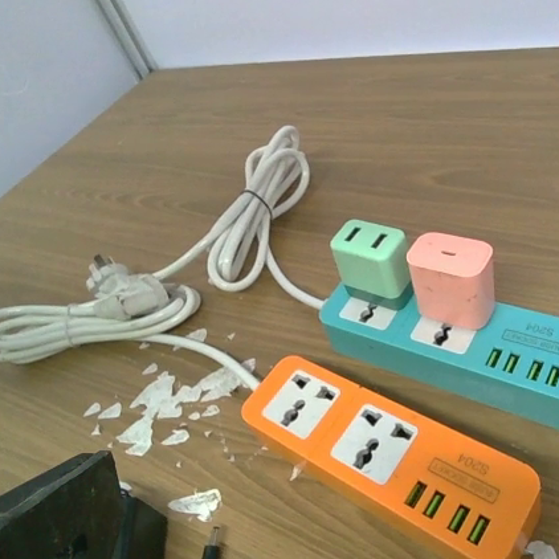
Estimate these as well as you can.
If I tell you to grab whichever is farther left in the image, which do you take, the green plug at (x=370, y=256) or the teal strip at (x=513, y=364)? the green plug
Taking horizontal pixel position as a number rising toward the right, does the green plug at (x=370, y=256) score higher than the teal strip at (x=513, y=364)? no
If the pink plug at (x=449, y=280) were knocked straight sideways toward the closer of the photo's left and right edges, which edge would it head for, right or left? right
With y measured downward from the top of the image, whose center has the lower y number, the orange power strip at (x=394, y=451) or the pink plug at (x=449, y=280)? the pink plug
